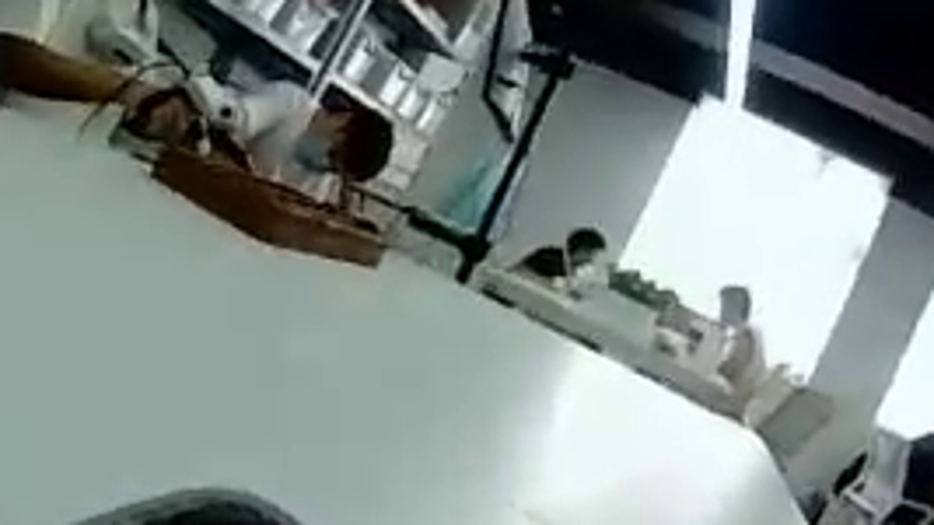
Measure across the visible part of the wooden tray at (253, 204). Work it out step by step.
Physical size ≈ 37.3 cm
Opposite edges: (159, 165), (379, 257)
Size in the image = sqrt((379 - 159)^2 + (257 - 165)^2) = 238 px
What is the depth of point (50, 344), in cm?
31.7
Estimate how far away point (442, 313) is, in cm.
110.0
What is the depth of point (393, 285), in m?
1.142
